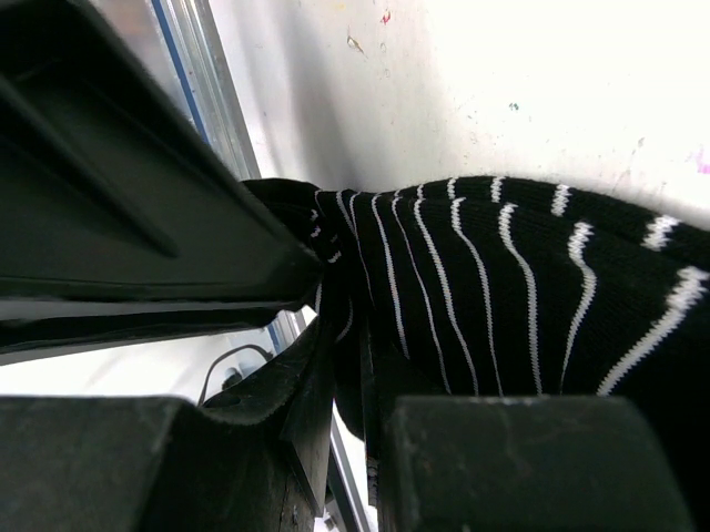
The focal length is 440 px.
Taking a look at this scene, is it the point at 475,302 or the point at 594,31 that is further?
the point at 475,302

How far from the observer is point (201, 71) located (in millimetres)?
222

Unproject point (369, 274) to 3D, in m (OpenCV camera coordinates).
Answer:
(0.002, 0.003, 0.120)

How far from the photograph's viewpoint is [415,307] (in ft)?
0.346

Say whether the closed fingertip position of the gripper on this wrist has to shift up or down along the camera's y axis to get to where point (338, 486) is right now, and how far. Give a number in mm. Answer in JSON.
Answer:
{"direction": "down", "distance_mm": 158}

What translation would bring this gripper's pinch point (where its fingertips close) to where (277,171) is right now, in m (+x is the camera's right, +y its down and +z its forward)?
(-0.031, -0.058, 0.036)

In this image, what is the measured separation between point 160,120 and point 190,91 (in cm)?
18.3

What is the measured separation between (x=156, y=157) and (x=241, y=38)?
0.299 ft

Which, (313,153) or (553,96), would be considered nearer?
(553,96)

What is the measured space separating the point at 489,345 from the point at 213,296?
0.058m

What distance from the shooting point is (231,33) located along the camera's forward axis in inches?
6.64

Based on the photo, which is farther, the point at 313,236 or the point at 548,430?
the point at 313,236

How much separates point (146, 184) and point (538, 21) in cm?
7.9

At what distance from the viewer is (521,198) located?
0.068 m

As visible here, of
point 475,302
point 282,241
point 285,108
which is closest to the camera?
point 475,302

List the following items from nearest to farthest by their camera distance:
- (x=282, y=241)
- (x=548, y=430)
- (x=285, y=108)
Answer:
1. (x=548, y=430)
2. (x=282, y=241)
3. (x=285, y=108)

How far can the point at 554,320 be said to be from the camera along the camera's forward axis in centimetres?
6.8

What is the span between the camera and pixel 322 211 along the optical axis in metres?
0.130

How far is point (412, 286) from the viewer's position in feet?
0.341

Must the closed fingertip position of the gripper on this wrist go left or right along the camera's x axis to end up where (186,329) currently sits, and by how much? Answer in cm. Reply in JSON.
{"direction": "left", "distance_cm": 4.2}

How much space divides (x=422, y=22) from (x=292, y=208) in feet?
0.219

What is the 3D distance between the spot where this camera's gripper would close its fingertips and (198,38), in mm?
156

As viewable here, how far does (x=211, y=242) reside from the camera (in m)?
0.096

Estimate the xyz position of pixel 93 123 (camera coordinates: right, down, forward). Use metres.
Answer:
(-0.056, -0.029, 0.089)

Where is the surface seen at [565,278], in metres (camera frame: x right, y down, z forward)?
(0.029, 0.002, 0.062)

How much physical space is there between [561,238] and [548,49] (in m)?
0.027

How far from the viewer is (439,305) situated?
3.77 inches
